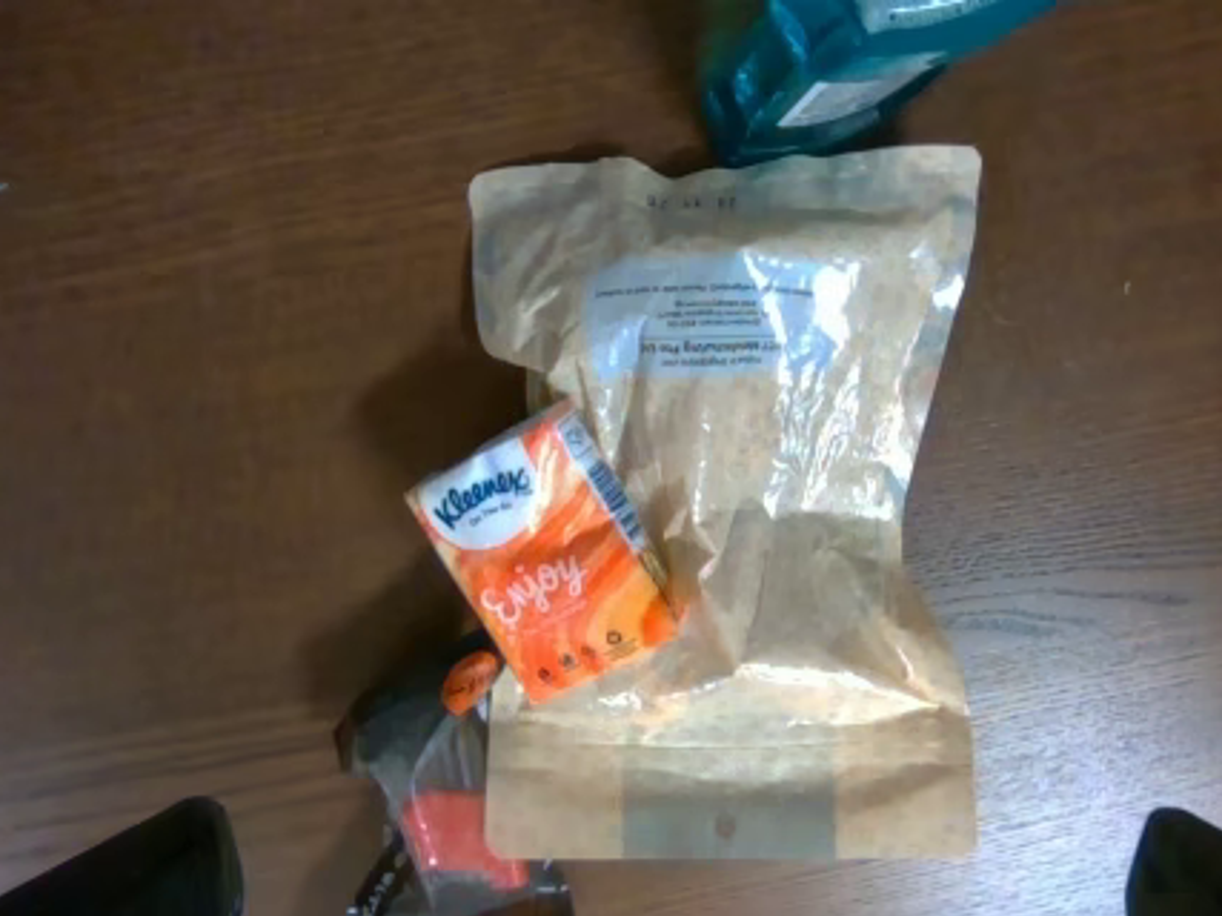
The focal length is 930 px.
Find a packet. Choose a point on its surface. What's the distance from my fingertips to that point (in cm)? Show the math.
Where the fingertips would meet: pixel (679, 853), depth ≈ 9.5 cm
Packet: pixel (528, 516), depth ≈ 26.1 cm
Ahead = object depth - fingertip depth = 26.1 - 9.5 = 16.6 cm
Right of the fingertips ≈ -4.3 cm
Down from the fingertips ≈ -3.4 cm
Straight-line distance = √(ahead² + right² + down²) = √(16.6² + (-4.3)² + (-3.4)²) = 17.5 cm
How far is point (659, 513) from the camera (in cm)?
27.3
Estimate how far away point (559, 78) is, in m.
0.280
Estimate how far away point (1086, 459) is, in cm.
32.0
